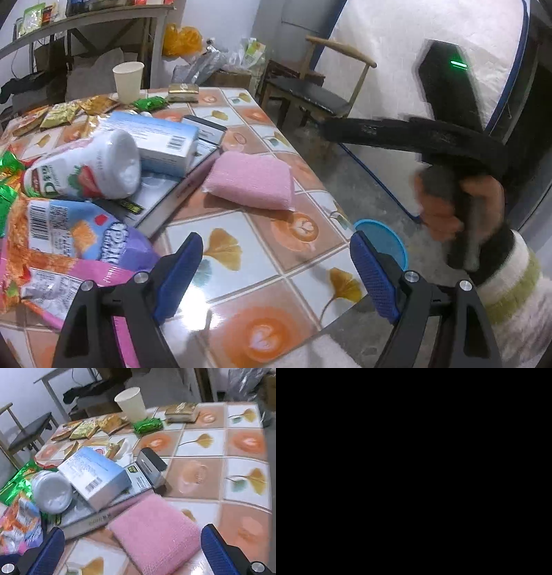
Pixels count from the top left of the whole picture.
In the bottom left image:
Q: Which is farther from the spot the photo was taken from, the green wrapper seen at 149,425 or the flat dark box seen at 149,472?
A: the green wrapper
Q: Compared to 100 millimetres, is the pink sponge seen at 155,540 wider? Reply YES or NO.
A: NO
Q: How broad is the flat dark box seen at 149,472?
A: 38 millimetres
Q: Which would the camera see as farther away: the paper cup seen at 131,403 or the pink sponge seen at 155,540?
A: the paper cup
